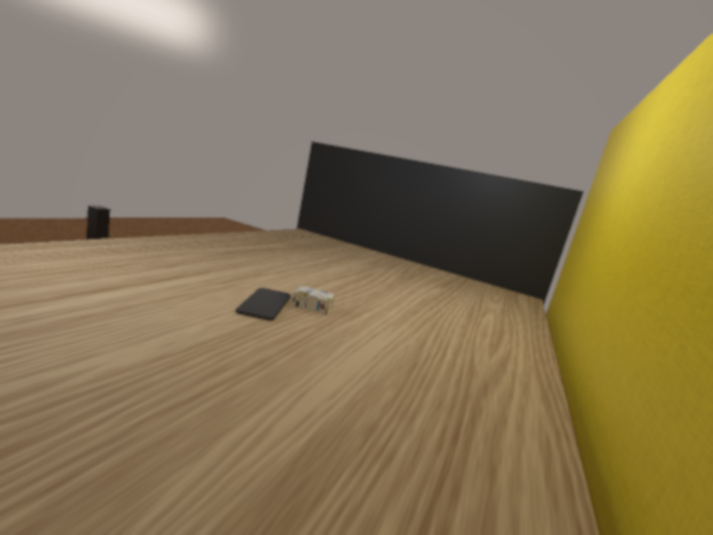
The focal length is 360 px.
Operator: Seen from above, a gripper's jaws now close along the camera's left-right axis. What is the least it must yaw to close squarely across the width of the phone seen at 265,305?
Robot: Approx. 0 deg.
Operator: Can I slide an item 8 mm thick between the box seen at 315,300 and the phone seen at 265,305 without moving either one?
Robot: Yes.
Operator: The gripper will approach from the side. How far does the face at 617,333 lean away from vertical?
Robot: Approx. 0 deg.
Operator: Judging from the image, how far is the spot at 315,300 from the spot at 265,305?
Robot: Approx. 98 mm.
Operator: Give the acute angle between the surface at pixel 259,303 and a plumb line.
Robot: Approx. 90 deg.
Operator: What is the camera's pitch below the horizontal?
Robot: Approx. 13 deg.
